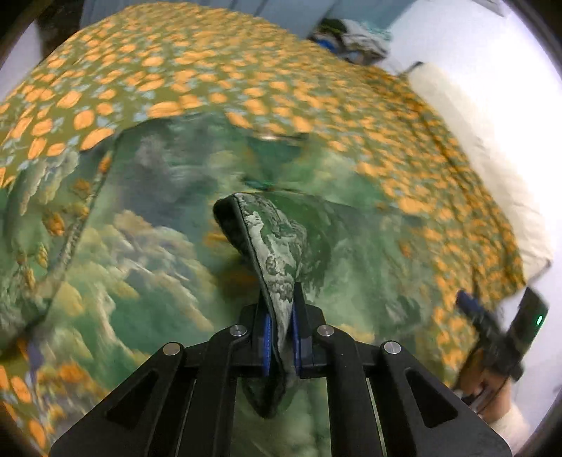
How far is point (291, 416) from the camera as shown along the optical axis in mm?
136

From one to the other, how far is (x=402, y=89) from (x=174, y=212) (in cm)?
134.0

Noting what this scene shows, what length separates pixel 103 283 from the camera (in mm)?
120

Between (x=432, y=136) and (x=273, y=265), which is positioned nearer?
(x=273, y=265)

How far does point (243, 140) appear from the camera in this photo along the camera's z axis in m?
0.252

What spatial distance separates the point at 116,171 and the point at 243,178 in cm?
13.6

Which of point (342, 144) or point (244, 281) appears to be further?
point (342, 144)

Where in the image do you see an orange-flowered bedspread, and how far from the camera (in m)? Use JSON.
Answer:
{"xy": [246, 81], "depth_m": 0.373}

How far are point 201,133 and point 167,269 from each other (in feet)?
0.520

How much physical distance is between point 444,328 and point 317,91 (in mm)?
698

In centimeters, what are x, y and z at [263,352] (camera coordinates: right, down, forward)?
(-0.6, 4.2, 6.9)

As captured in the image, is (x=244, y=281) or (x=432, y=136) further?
(x=432, y=136)

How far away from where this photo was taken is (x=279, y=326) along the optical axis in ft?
0.285

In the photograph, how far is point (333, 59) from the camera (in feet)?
3.290

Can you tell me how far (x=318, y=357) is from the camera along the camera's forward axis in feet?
0.220

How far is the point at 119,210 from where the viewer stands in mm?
147

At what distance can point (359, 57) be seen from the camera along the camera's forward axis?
1547mm

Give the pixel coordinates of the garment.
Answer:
[278,246]

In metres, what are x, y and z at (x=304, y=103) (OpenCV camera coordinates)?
(0.060, -0.307, 0.440)
